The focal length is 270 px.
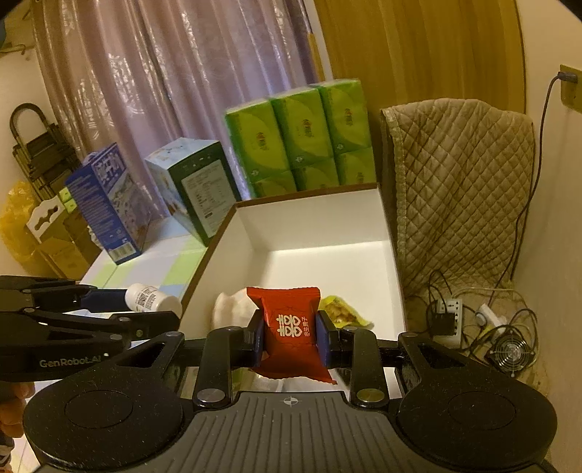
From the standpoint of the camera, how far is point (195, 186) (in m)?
0.517

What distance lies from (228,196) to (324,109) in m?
0.277

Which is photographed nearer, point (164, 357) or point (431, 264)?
point (164, 357)

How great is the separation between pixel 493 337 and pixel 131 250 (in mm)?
965

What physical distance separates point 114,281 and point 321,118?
2.001 ft

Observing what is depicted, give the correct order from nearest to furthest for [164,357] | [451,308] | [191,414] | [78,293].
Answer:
[191,414]
[164,357]
[78,293]
[451,308]

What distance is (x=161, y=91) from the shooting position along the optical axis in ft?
3.890

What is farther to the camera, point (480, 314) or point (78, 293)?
point (480, 314)

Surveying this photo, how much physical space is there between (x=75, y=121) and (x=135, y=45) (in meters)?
0.773

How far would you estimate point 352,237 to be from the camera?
0.469 metres

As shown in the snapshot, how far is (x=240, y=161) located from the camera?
1.487ft

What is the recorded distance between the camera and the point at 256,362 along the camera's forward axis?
3.98 inches

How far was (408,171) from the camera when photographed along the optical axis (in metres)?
0.536

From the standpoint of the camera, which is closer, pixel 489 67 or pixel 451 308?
pixel 489 67

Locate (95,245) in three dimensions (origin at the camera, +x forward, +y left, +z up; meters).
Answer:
(1.142, 1.004, 0.033)

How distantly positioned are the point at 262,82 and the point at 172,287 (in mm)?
1160

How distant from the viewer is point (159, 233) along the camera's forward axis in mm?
709

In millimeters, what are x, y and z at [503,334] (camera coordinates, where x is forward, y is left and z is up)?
(511, -540, -208)

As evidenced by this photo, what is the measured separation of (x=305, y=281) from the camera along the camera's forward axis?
0.444m

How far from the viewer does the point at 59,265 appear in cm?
111.4

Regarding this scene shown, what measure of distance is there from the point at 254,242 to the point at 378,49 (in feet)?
1.569

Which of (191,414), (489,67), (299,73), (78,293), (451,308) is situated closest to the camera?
(191,414)

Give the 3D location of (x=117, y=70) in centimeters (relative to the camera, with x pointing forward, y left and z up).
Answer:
(109.8, 102.3, 107.9)
